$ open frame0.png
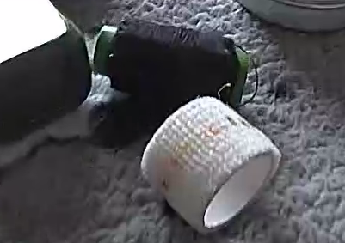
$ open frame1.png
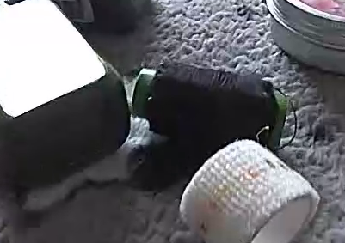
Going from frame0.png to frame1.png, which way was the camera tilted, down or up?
up

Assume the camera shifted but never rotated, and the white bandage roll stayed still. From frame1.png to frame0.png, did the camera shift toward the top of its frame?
no

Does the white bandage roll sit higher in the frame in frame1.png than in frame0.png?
no

